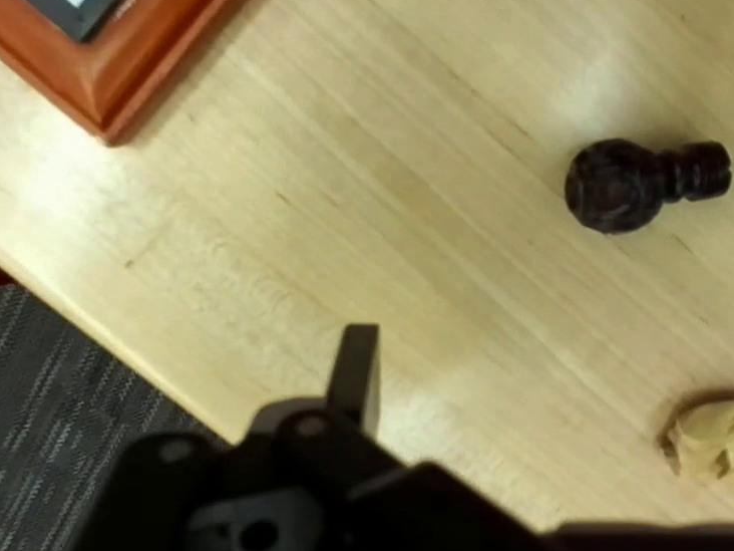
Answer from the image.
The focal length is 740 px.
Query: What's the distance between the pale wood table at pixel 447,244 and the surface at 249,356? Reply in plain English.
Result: The surface at 249,356 lies at a distance from the pale wood table at pixel 447,244 of about 3 inches.
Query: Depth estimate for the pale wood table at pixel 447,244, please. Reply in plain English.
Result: Measured from the camera, the pale wood table at pixel 447,244 is 9 inches away.
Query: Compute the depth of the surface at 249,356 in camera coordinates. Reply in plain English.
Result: The surface at 249,356 appears at a camera distance of 9 inches.
